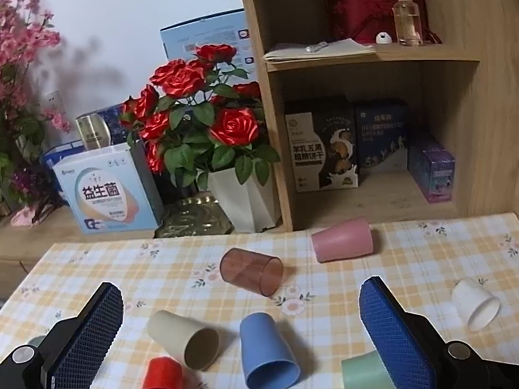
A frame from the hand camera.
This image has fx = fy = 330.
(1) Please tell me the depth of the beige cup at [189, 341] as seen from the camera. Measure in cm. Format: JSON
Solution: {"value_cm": 40.6}
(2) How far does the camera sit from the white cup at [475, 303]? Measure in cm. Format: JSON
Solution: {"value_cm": 35.4}
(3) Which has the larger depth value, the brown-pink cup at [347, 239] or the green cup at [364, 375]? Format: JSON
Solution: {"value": "brown-pink cup"}
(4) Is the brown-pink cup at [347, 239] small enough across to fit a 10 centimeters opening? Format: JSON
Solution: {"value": true}
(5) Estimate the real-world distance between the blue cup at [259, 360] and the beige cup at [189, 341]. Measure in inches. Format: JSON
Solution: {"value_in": 4.0}
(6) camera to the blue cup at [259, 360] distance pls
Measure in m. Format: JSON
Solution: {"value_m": 0.360}
